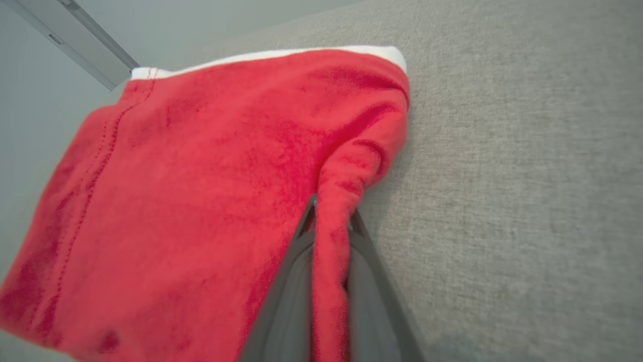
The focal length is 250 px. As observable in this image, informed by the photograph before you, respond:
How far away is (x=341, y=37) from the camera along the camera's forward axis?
0.20 metres

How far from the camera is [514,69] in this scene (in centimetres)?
11.4

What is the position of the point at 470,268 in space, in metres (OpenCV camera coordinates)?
(0.051, 0.030, 0.082)

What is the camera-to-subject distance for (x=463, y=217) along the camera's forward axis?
0.299ft

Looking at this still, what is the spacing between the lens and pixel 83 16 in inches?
28.13

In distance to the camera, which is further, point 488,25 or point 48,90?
point 48,90

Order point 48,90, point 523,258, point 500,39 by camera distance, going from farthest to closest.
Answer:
1. point 48,90
2. point 500,39
3. point 523,258

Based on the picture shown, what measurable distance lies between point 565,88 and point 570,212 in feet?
0.19

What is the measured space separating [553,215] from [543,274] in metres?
0.02

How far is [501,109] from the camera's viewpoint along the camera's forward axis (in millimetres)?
107

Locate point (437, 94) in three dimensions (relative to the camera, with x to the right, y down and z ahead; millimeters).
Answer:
(61, -44, 125)

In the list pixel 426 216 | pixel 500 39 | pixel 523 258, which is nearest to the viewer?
pixel 523 258

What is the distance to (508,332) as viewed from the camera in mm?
68

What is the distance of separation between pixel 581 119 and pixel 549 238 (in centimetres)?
5.3

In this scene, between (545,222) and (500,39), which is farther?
(500,39)

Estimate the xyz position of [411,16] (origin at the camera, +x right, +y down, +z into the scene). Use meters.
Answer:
(0.066, -0.117, 0.172)

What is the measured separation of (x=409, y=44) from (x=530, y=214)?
0.405 ft

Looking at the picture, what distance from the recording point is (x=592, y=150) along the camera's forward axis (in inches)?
3.29

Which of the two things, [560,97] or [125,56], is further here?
[125,56]

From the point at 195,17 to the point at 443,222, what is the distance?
2.556 feet

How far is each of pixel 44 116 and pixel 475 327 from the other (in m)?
1.04

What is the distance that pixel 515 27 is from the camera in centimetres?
12.8

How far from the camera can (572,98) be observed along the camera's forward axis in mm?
96
